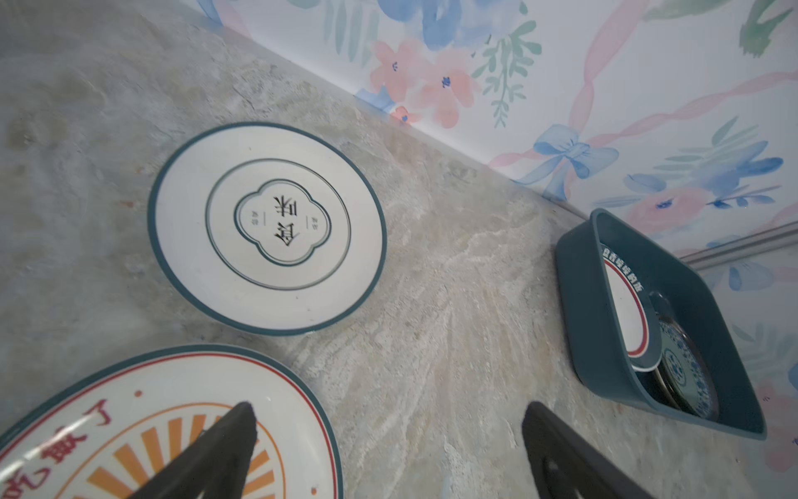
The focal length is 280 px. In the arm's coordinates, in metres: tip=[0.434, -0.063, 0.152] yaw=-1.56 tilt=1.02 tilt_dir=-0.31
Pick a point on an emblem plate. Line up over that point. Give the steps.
Emblem plate: pixel (268, 228)
Where the gripper would land: (312, 410)
Gap right in the picture ≈ -0.052 m
Gap up in the picture ≈ 0.129 m
Picture right, in the arm's axes = (cos(yaw), sin(yaw)) = (cos(-1.56), sin(-1.56)) = (0.011, -1.000)
Picture up, in the arm's axes = (-sin(yaw), cos(yaw)) = (1.000, 0.011)
Move = gap right · picture right + gap up · picture up = -0.052 · (0.011, -1.000) + 0.129 · (1.000, 0.011) = (0.128, 0.053) m
Goal = tip + move = (0.434, -0.063) + (0.128, 0.053) = (0.562, -0.010) m
Distance to move = √(0.128² + 0.053²) = 0.139 m
Lined up before moving (within 0.02 m)? 0.139 ≥ 0.02, so no
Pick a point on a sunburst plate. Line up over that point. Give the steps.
Sunburst plate: pixel (163, 389)
Where the gripper would land: (312, 410)
Gap right in the picture ≈ -0.089 m
Gap up in the picture ≈ 0.011 m
Picture right, in the arm's axes = (cos(yaw), sin(yaw)) = (cos(-1.56), sin(-1.56)) = (0.011, -1.000)
Picture up, in the arm's axes = (-sin(yaw), cos(yaw)) = (1.000, 0.011)
Move = gap right · picture right + gap up · picture up = -0.089 · (0.011, -1.000) + 0.011 · (1.000, 0.011) = (0.010, 0.089) m
Goal = tip + move = (0.434, -0.063) + (0.010, 0.089) = (0.444, 0.026) m
Distance to move = √(0.010² + 0.089²) = 0.090 m
Lined up before moving (within 0.02 m)? 0.090 ≥ 0.02, so no
